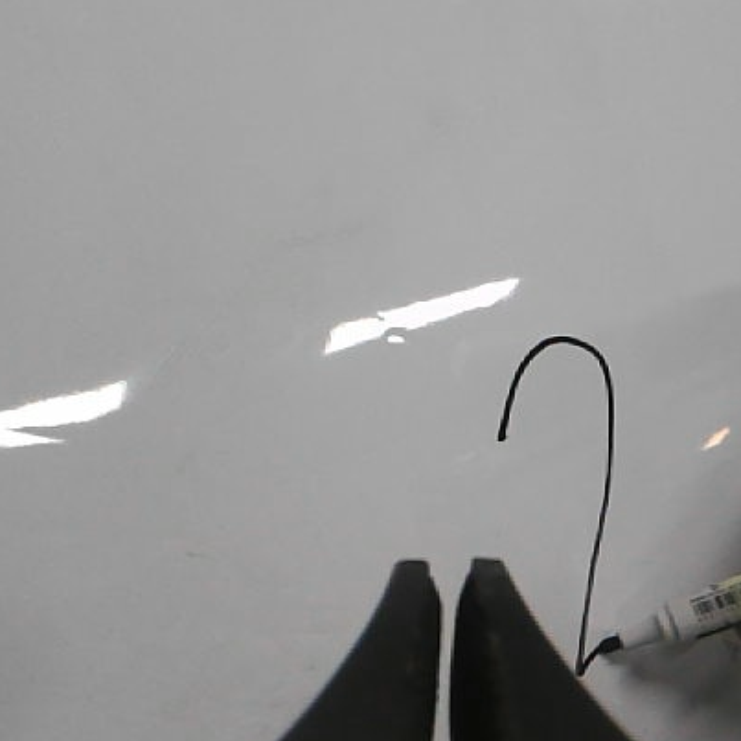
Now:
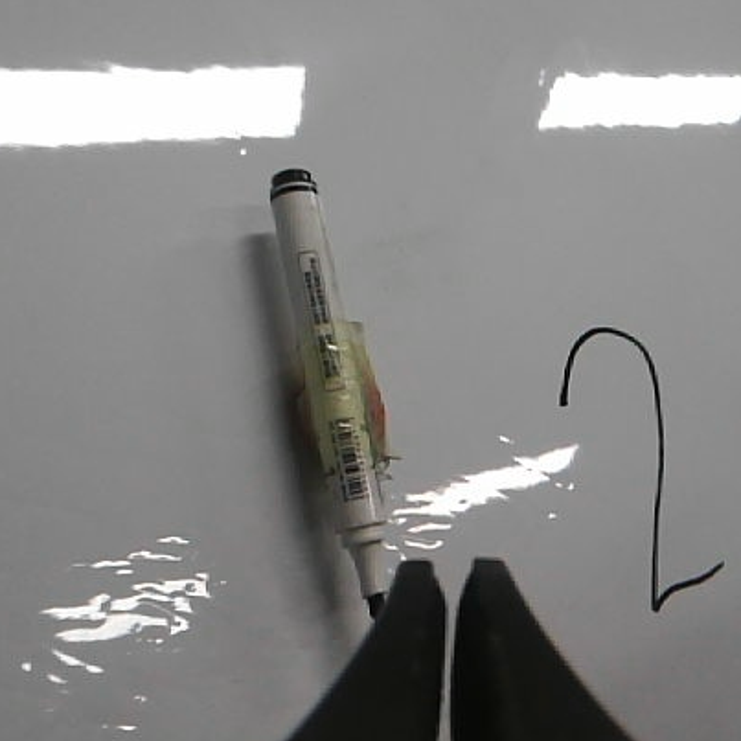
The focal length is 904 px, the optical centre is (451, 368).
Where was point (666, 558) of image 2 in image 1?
[597, 609]
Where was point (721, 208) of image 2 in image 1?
[710, 170]
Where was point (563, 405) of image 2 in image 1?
[502, 439]
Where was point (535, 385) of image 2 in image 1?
[473, 415]
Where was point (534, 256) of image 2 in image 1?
[485, 248]
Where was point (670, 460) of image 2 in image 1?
[617, 491]
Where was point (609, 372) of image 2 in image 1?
[561, 389]
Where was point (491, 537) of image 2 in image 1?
hidden
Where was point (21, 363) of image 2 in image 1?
out of view
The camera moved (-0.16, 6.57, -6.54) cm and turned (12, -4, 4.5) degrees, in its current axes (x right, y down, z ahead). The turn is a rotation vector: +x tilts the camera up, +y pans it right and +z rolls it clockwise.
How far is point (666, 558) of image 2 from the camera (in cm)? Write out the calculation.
In image 1: (597, 609)
Lens distortion: small
Without the rotation = (597, 609) rotated by (-12, 4, -4.5) degrees = (706, 816)
Shift in y = 816 - 558 = 258 px
Pixels from centre = 816 - 368 = 448 px
Depth = (focal length * move down - pixels from centre * move ahead) / shift = (904 * 6.57 - 448 * (-6.54)) / 258 = (5939.28 - (-2929.92)) / 258 = 8869.2 / 258 = 34.4 cm
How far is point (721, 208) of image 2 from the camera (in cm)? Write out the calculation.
In image 1: (710, 170)
Lens distortion: small
Without the rotation = (710, 170) rotated by (-12, 4, -4.5) degrees = (763, 338)
Shift in y = 338 - 208 = 130 px
Pixels from centre = 338 - 368 = -30 px
Depth = (focal length * move down - pixels from centre * move ahead) / shift = (904 * 6.57 - (-30) * (-6.54)) / 130 = (5939.28 - 196.2) / 130 = 5743.08 / 130 = 44.2 cm
